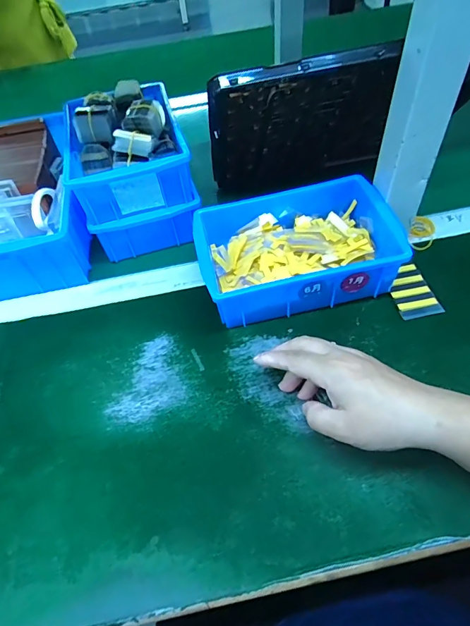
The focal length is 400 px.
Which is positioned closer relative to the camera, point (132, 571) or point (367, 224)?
point (132, 571)

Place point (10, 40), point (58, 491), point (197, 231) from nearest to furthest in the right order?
point (58, 491) → point (197, 231) → point (10, 40)

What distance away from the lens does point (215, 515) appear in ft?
1.023

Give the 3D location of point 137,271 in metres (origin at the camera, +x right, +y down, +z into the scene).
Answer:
(-0.123, -0.052, 0.497)

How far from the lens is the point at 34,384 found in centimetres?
39.8

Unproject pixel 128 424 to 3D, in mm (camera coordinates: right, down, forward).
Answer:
(-98, 103, 363)

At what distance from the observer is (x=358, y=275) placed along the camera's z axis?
0.391 m

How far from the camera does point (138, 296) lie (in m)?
0.457

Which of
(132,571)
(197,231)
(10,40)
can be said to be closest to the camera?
(132,571)

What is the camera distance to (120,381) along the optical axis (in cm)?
39.2

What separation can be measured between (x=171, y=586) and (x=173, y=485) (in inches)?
2.73

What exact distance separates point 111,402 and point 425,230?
40.5cm

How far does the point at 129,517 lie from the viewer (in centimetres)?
31.3

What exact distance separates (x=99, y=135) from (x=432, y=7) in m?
0.353

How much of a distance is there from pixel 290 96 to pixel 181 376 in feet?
0.961

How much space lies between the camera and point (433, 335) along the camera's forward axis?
0.395 meters

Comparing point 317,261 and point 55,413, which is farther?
point 317,261

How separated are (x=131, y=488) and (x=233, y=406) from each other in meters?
0.110

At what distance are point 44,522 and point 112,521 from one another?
5.6 centimetres

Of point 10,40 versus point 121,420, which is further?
point 10,40

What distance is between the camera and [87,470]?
337mm

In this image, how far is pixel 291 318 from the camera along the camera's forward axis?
419 millimetres

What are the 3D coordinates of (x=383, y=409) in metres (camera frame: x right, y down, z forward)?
(0.101, 0.066, 0.269)
